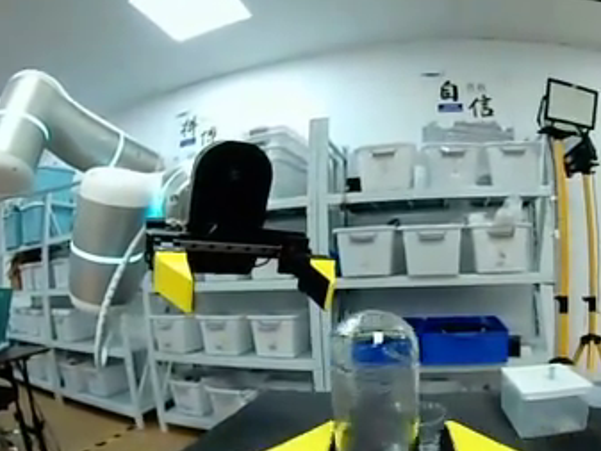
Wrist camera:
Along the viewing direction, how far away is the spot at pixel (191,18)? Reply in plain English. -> The distance between the lens and the spot at pixel (191,18) is 216.0cm.
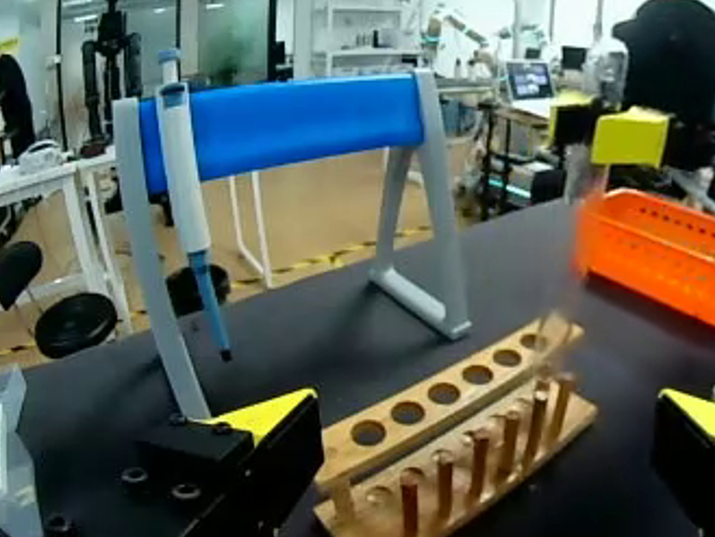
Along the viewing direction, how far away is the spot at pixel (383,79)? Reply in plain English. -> The distance between the lens and the spot at pixel (383,79) is 40.0cm.
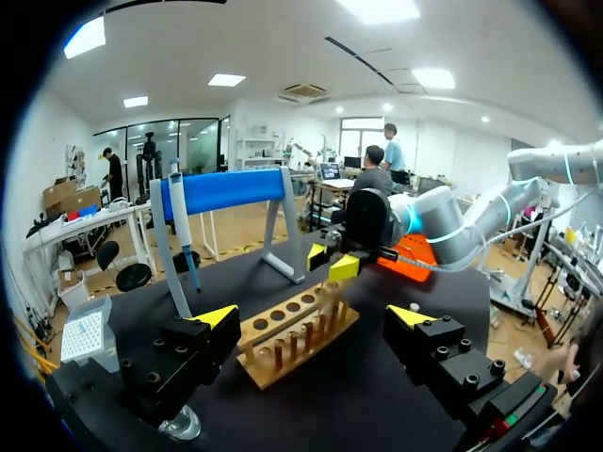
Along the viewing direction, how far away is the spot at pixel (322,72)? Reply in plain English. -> The distance between the lens and the spot at pixel (322,72) is 251.8cm.
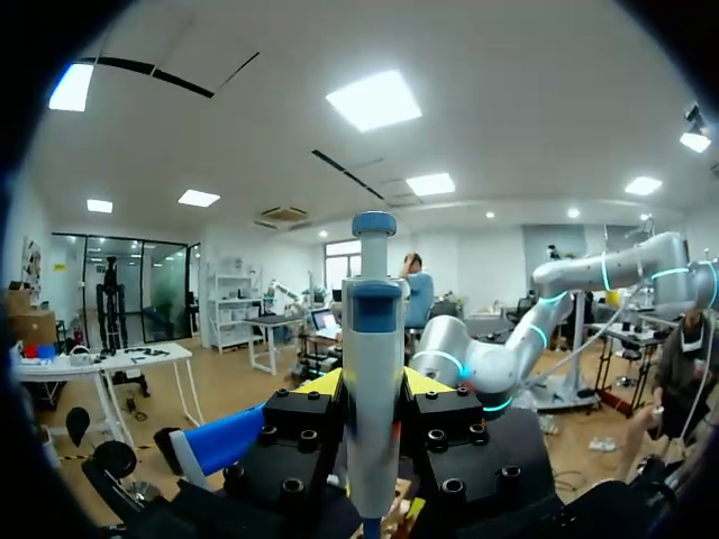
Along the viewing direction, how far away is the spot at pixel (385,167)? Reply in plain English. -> The distance between the lens and the spot at pixel (385,167) is 268.5cm.
